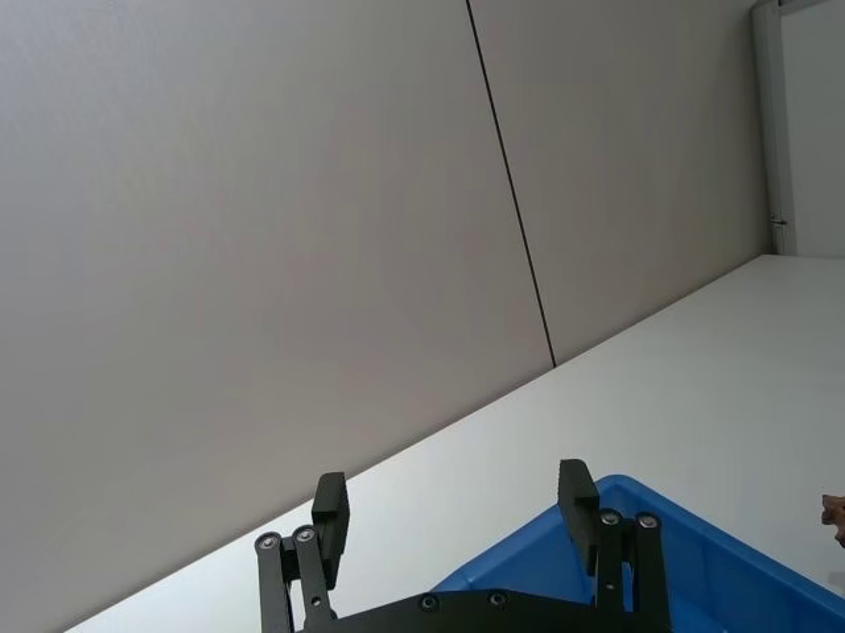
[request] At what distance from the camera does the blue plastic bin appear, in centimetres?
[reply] 27.9 cm
